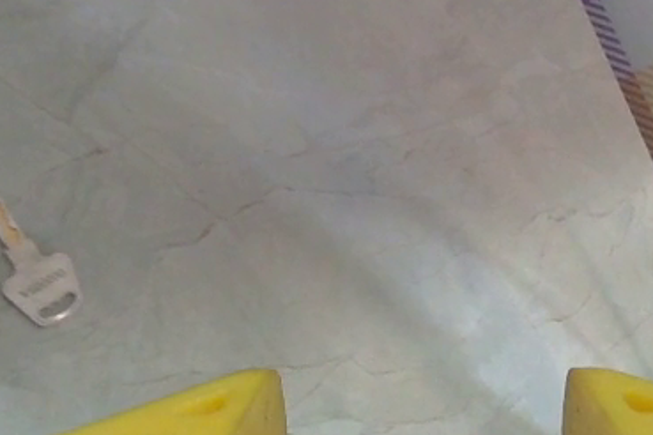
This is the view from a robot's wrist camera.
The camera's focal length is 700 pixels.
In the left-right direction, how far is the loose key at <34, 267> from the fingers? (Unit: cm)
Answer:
13.5 centimetres left
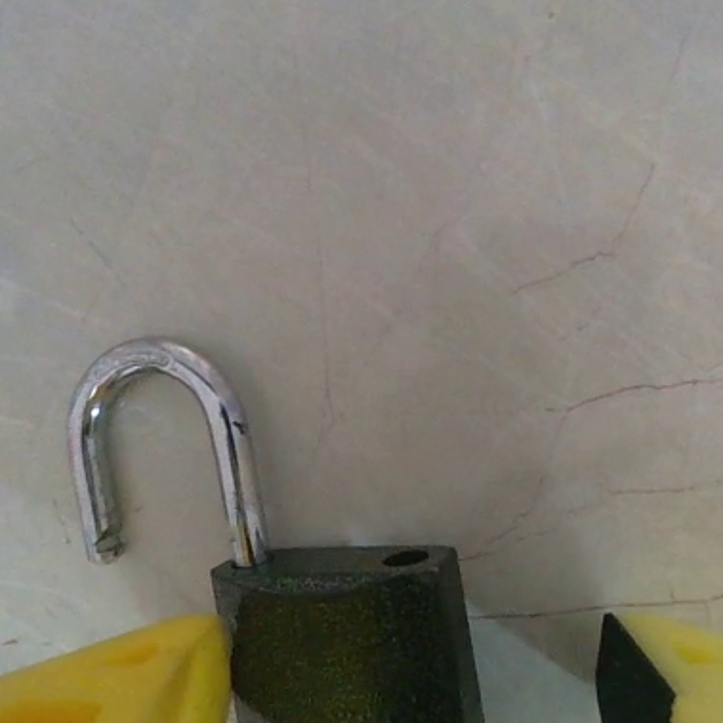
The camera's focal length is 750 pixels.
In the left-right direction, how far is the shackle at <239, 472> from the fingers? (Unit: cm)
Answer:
2.3 centimetres left
